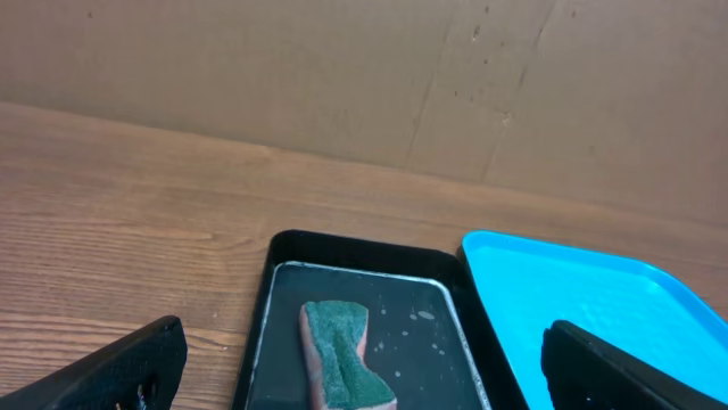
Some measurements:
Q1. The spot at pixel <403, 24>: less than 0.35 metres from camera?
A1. No

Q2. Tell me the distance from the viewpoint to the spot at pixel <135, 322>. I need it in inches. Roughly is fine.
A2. 11 inches

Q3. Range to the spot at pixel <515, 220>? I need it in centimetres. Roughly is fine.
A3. 56 centimetres

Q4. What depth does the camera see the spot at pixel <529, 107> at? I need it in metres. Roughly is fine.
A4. 0.61 metres

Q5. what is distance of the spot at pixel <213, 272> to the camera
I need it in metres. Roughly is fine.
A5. 0.33 metres

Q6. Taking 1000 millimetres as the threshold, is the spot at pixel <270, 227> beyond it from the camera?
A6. No

